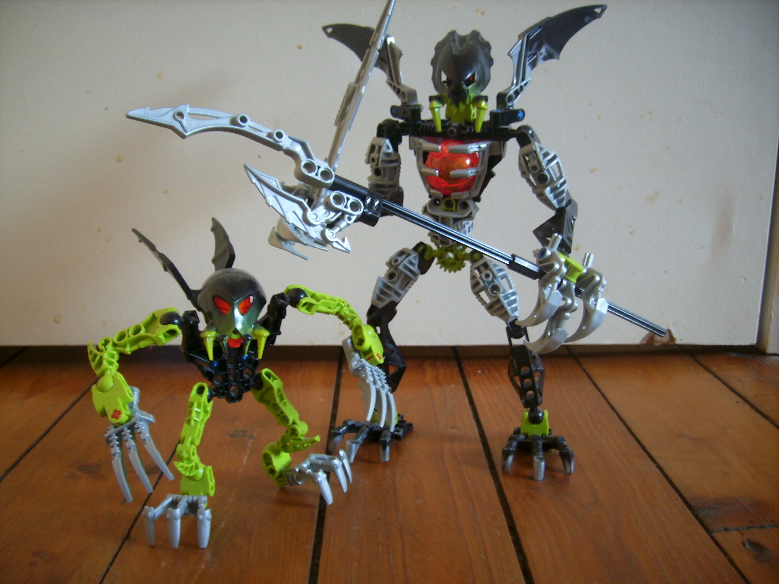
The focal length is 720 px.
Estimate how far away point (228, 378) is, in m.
0.328
